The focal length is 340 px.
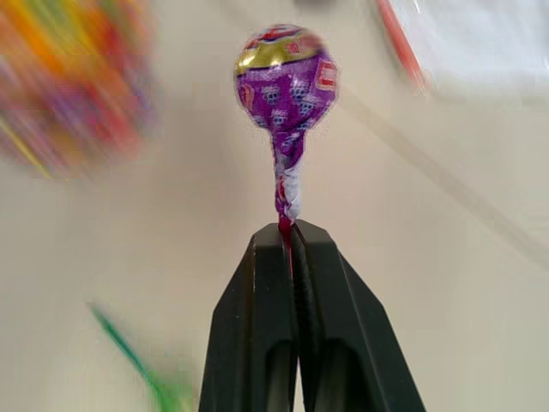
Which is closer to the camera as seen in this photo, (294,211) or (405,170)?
(294,211)

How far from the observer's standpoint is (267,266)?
0.071 meters

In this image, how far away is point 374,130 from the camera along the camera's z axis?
0.276 meters

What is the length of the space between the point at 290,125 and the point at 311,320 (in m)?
0.051

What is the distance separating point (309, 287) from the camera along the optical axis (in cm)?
6.7

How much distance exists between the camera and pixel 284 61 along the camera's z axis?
8.9 cm

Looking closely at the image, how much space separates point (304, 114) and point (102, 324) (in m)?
0.170

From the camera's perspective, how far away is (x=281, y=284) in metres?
0.066

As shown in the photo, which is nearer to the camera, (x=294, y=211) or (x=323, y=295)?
(x=323, y=295)

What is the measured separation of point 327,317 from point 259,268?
17mm

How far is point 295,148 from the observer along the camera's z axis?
9.2cm

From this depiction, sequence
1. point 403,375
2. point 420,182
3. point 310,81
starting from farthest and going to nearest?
point 420,182, point 310,81, point 403,375

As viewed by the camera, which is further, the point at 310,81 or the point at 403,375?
the point at 310,81

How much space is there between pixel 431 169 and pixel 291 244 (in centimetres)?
21.9

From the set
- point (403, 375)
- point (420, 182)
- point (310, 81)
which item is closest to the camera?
point (403, 375)

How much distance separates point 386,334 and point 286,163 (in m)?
0.049

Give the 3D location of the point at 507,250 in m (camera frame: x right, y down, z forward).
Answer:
(0.173, 0.033, 0.242)

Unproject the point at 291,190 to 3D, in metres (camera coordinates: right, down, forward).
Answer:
(0.006, -0.004, 0.093)

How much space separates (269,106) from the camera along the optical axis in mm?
90

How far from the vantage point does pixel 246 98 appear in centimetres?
9.3

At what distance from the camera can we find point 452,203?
25.4cm

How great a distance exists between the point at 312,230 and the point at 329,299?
2.6 centimetres

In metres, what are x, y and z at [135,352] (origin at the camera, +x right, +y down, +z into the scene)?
(-0.074, 0.081, 0.183)
